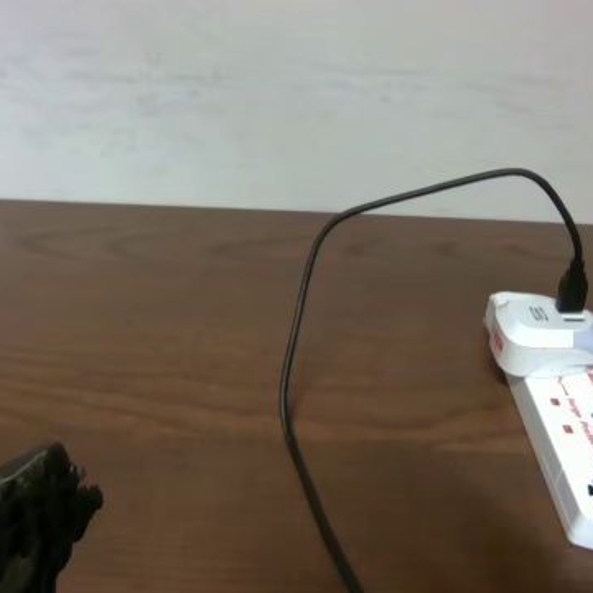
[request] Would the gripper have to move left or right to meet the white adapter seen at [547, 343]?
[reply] Right.
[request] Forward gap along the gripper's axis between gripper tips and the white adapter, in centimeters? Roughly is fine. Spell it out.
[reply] Twenty-two centimetres.
